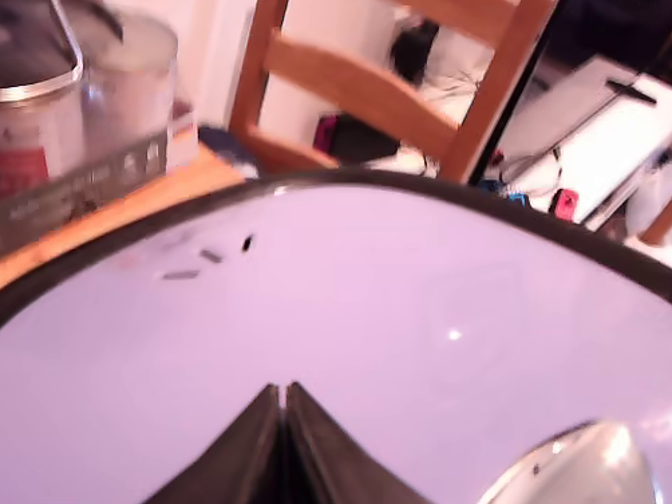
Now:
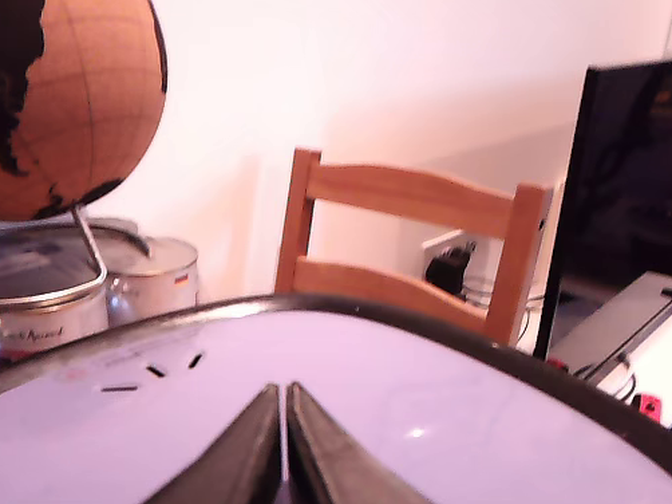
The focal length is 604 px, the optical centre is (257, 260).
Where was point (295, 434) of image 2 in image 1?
on the gripper
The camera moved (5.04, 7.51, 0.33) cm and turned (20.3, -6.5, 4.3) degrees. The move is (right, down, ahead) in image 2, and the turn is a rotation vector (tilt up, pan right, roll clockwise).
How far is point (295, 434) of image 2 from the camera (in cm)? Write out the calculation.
In image 1: it moves with the camera, so can't triangulate
Estimated depth ≈ 10.8 cm
